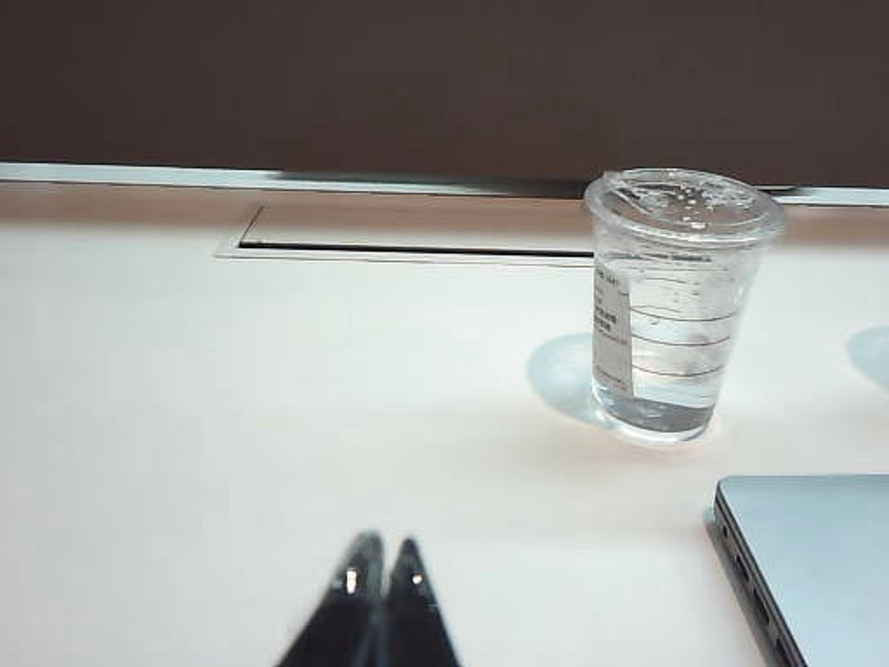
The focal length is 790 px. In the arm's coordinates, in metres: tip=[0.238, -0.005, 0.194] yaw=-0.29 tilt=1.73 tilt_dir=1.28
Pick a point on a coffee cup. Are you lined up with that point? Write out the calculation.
Coffee cup: at (672, 308)
Going straight down, the gripper lands: below the image
Error right in the image ≈ 0.107 m
Error up in the image ≈ 0.270 m
Image right, in the arm's axes = (cos(yaw), sin(yaw)) = (cos(-0.29), sin(-0.29)) = (0.958, -0.286)
Image up, in the arm's axes = (-sin(yaw), cos(yaw)) = (0.286, 0.958)
Move = error right * image right + error up * image up = 0.107 * (0.958, -0.286) + 0.270 * (0.286, 0.958) = (0.180, 0.228) m
Goal = tip + move = (0.238, -0.005) + (0.180, 0.228) = (0.418, 0.223) m
Length of the move = sqrt(0.180^2 + 0.228^2) = 0.290 m
Lined up (within 0.02 m)? 0.290 >= 0.02, so no
